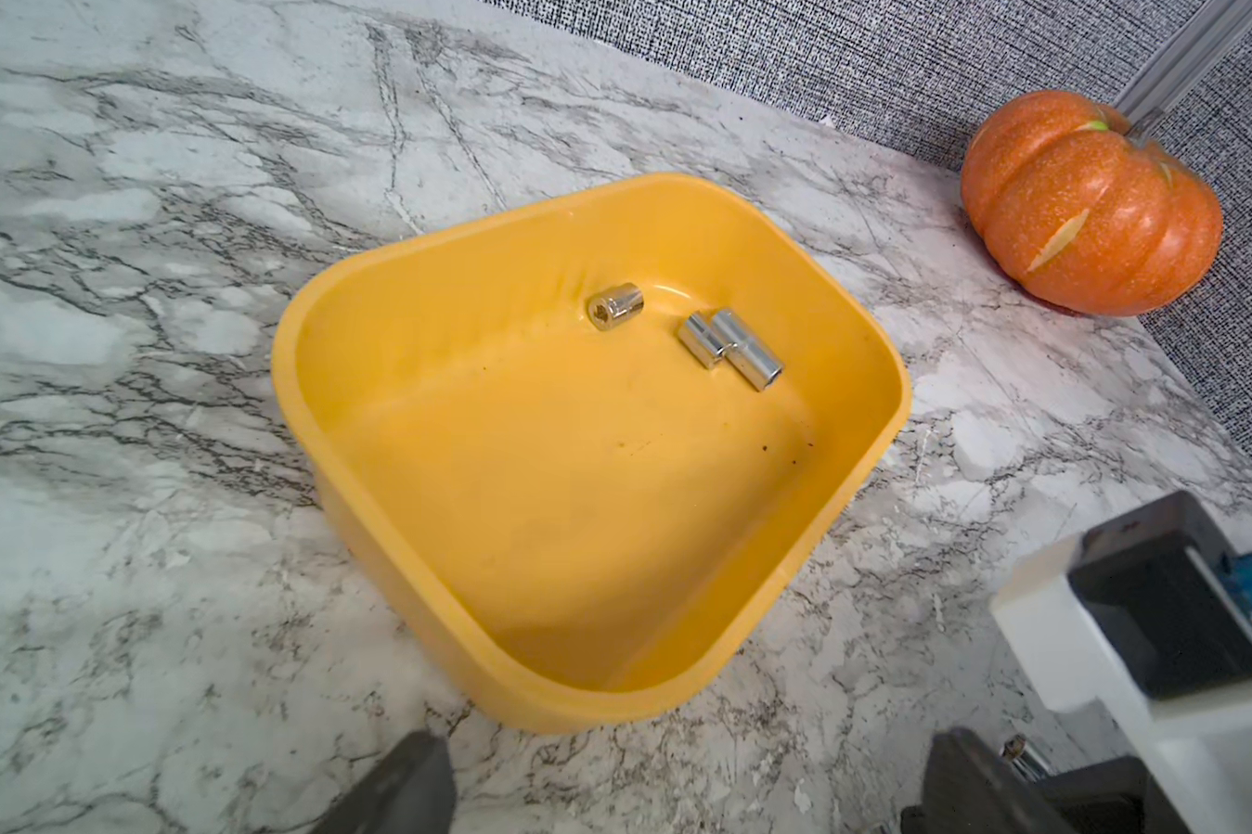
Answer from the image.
How much length does the orange pumpkin have?
(A) 0.206 metres (B) 0.112 metres
A

Where along the depth axis is the orange pumpkin, counting from the camera?
(A) 0.477 metres (B) 1.570 metres (C) 0.866 metres
A

